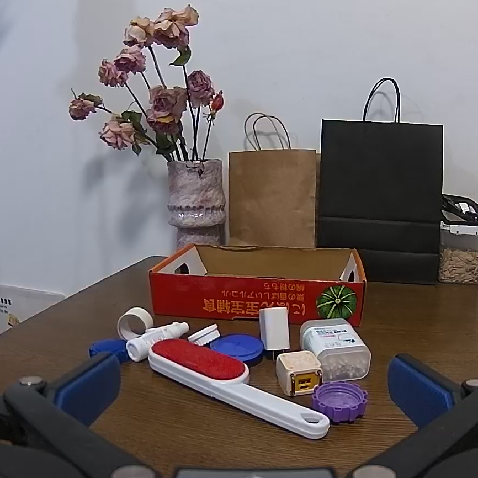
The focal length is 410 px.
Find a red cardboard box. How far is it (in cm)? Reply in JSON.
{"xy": [210, 283], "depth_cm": 61.0}
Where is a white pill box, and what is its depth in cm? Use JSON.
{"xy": [341, 352], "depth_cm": 43.4}
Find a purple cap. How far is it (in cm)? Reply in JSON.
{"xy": [338, 400], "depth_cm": 37.4}
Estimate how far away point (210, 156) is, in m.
0.980
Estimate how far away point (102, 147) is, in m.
1.049
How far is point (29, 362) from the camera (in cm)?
46.8
